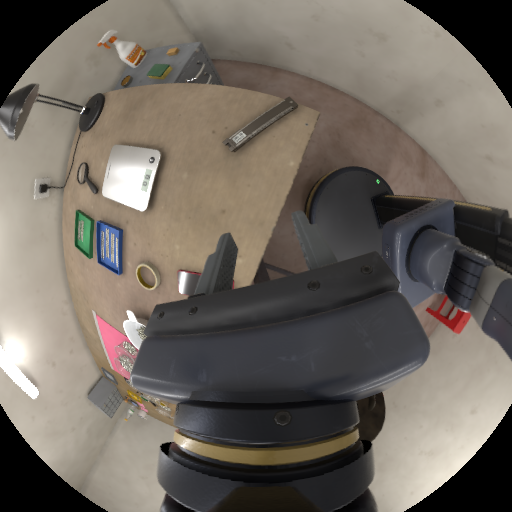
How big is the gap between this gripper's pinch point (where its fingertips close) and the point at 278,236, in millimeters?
1026

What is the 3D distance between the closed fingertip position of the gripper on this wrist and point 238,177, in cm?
27.4

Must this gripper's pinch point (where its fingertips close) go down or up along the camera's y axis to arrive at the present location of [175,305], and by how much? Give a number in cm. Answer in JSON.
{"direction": "down", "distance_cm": 4.5}

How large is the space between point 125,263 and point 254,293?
23.47 inches

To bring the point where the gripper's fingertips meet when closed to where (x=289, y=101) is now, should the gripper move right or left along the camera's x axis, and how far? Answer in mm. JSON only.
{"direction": "right", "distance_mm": 69}

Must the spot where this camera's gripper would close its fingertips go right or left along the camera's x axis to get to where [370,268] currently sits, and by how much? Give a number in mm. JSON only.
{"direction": "right", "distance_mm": 35}

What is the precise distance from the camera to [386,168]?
3.034 feet

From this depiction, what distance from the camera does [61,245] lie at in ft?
1.654

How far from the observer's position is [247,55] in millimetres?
672

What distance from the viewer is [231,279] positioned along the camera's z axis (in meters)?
0.129

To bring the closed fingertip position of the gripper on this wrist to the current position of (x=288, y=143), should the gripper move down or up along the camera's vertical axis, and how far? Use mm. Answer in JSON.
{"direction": "up", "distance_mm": 230}

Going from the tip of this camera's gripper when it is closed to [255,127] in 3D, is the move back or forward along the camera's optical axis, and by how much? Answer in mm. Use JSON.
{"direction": "forward", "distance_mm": 163}

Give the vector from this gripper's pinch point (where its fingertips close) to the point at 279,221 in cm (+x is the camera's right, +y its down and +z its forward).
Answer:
(14.6, -20.3, 97.9)

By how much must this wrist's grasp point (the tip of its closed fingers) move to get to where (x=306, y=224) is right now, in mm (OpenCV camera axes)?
(29, -1, -36)

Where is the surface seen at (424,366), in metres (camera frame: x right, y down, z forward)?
(2.133, 1.399, 1.199)

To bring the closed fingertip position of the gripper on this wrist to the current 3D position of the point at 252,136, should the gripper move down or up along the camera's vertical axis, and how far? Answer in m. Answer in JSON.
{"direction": "up", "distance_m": 0.241}

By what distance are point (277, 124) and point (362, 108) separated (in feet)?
3.759

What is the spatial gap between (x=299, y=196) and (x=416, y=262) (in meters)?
0.868

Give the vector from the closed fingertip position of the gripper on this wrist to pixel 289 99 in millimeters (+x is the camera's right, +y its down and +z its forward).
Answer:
(69, -333, 134)

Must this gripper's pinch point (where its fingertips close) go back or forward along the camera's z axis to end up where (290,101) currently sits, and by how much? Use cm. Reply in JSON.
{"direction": "forward", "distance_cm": 13.5}
